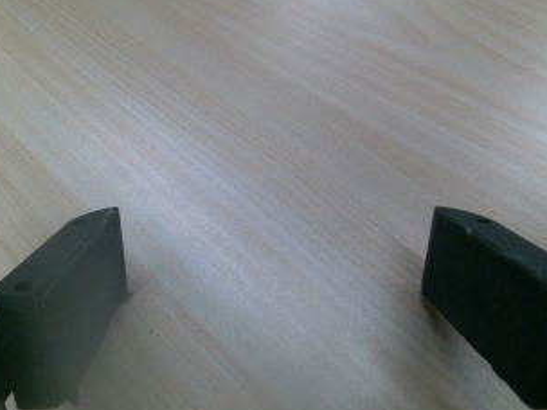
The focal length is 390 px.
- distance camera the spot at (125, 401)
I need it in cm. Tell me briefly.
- 8.8 centimetres, roughly.
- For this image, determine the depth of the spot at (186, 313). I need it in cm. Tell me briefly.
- Approximately 9.9 centimetres.
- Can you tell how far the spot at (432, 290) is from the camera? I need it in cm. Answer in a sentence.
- I'd estimate 9.9 centimetres.
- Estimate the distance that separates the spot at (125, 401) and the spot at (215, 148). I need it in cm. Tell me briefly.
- Around 7.6 centimetres.
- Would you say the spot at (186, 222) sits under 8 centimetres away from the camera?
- no
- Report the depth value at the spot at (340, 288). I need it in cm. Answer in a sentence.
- It's 10.6 centimetres away.
